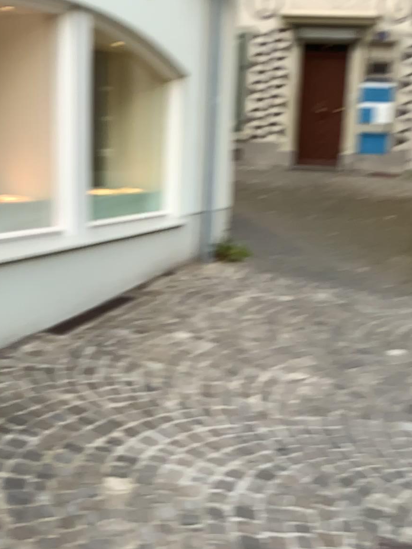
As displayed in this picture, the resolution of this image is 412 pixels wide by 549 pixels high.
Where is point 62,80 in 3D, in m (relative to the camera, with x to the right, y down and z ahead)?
(-0.86, -1.16, 4.67)

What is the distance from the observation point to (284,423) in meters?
3.51

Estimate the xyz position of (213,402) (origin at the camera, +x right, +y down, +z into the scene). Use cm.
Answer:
(3, 63, 368)

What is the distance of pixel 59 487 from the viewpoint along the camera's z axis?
275 cm

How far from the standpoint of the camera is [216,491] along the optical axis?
284 cm

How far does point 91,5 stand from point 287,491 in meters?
3.12

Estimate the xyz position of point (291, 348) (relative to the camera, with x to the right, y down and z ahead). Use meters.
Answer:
(0.52, 0.45, 4.52)

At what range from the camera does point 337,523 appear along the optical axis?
2.70 m

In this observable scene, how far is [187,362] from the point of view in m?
4.15

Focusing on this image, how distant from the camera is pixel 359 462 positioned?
3.19 meters

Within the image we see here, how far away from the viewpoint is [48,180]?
4773mm

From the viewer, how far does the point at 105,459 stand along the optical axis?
3.01m

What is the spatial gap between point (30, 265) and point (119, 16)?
1.76m

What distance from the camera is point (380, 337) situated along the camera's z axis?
15.8 feet
